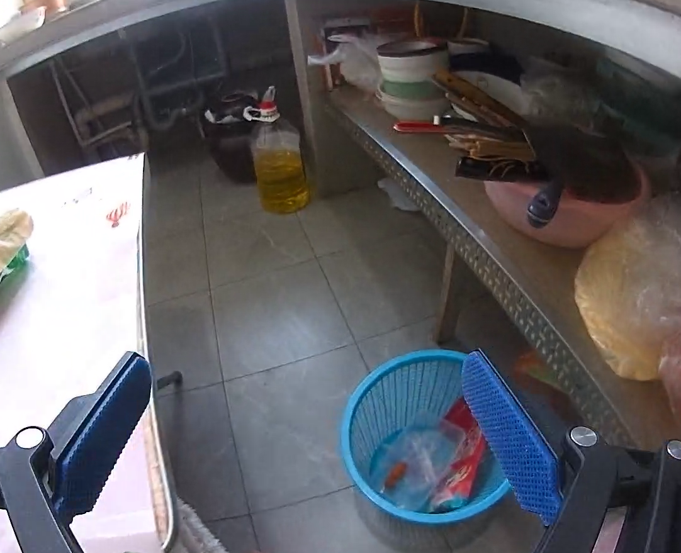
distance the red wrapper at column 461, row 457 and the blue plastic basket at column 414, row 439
89mm
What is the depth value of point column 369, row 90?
Its depth is about 851mm.
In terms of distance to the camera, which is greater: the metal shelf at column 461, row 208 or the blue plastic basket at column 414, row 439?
That would be the blue plastic basket.
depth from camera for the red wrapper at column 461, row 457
The depth is 552mm.
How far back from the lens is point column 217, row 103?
1160mm or so.
